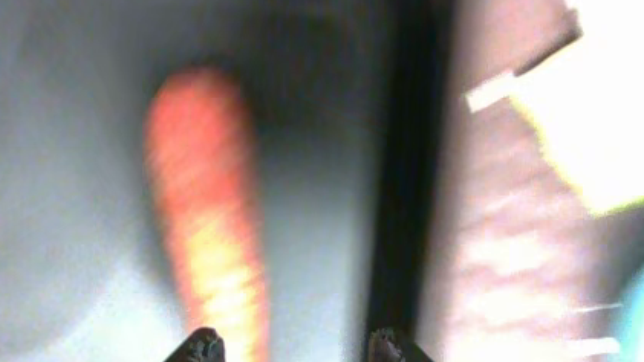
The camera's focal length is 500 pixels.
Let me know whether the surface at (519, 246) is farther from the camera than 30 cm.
No
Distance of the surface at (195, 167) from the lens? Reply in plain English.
The distance between the lens and the surface at (195, 167) is 12.9 cm.
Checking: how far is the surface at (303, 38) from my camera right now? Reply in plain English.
Looking through the camera, the surface at (303, 38) is about 15.9 cm away.
